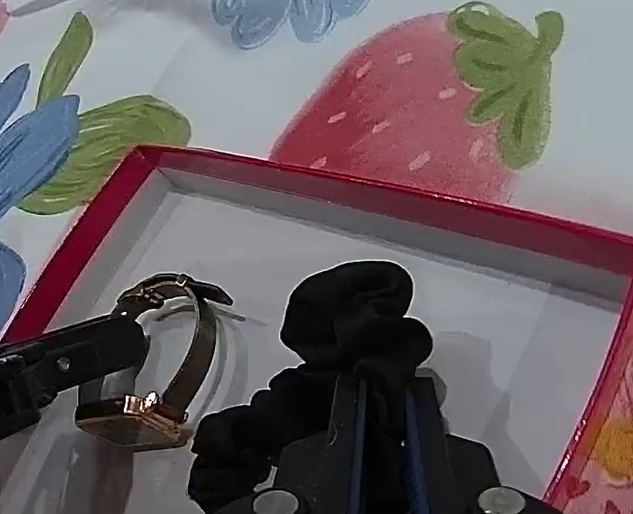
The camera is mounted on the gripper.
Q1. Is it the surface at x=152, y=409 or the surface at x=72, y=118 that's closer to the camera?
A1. the surface at x=152, y=409

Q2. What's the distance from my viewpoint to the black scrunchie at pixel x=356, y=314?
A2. ~0.124 metres

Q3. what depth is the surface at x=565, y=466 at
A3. ~0.093 metres

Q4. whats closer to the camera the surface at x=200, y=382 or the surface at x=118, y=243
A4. the surface at x=200, y=382

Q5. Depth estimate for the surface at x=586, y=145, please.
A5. ~0.147 metres

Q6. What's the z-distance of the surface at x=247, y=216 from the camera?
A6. ~0.210 metres

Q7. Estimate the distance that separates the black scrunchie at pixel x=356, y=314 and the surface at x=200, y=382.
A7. ~0.077 metres

